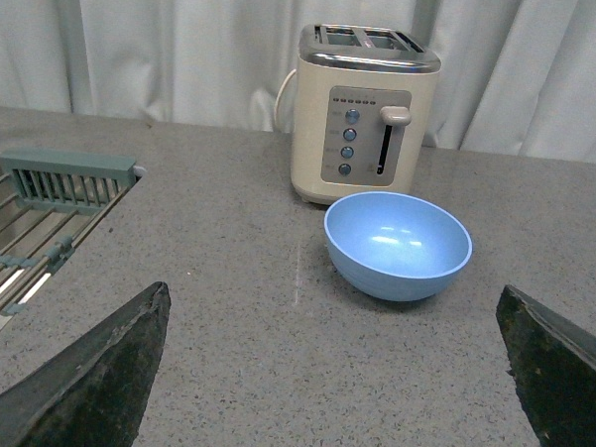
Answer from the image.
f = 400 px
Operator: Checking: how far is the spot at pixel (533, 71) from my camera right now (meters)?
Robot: 0.601m
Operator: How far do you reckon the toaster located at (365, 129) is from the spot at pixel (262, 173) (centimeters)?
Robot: 19.6cm
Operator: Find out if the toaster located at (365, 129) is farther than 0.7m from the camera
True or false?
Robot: false
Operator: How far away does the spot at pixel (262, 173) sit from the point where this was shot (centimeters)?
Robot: 57.4cm
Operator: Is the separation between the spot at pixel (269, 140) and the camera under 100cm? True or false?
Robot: true
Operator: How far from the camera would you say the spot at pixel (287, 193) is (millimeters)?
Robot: 529mm
